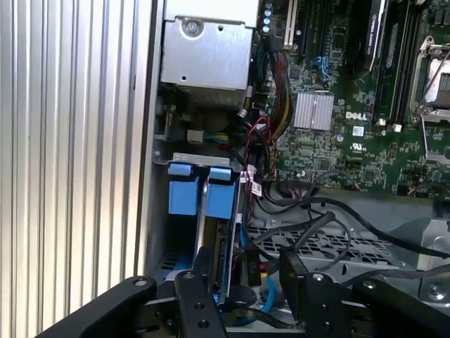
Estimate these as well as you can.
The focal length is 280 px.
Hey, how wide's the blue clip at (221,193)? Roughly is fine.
About 21mm.

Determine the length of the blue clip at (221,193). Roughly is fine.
About 40mm.

